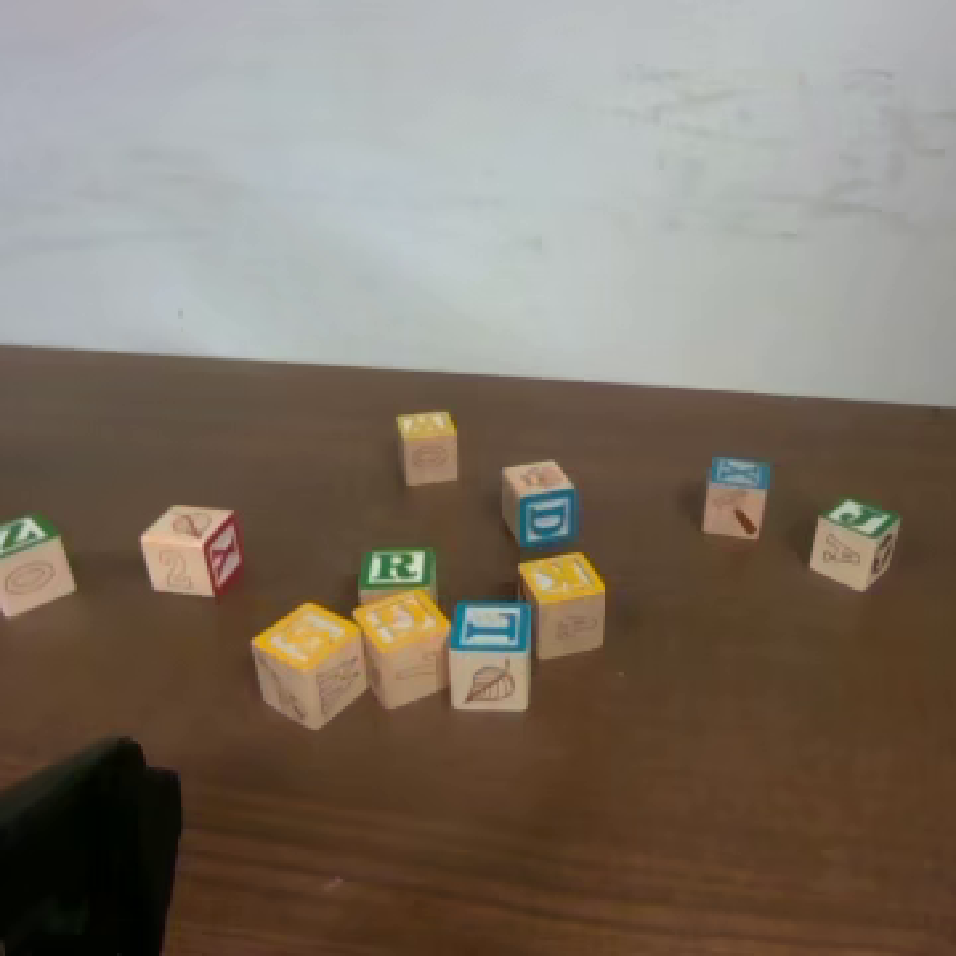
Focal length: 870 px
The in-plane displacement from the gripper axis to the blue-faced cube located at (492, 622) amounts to 35 millimeters left and 123 millimeters down.
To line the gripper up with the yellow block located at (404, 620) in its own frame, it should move 69 millimeters left and 122 millimeters down.
